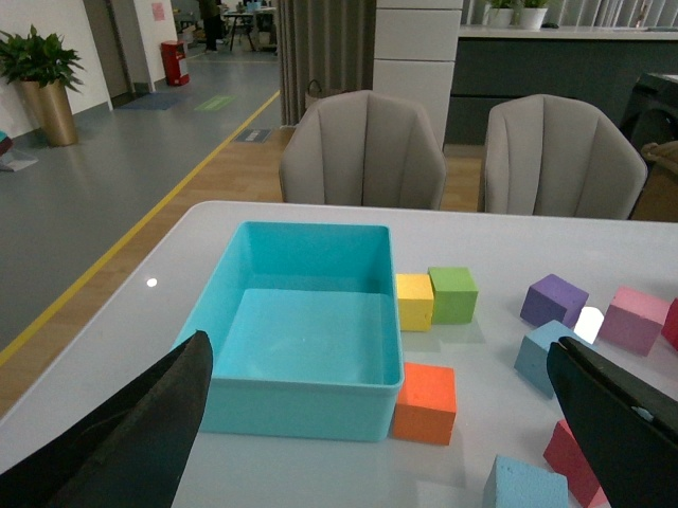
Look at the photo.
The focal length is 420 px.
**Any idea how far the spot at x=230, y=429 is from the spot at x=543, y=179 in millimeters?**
909 millimetres

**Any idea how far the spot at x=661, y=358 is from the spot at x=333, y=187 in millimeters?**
724 millimetres

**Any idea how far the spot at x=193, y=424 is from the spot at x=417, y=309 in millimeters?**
511 millimetres

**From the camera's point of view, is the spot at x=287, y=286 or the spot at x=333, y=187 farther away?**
the spot at x=333, y=187

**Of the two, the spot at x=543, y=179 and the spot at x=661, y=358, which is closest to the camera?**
the spot at x=661, y=358

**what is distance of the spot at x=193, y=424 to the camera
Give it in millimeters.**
91 millimetres

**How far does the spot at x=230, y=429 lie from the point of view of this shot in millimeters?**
458 millimetres

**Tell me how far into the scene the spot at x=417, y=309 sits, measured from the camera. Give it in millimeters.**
581 millimetres

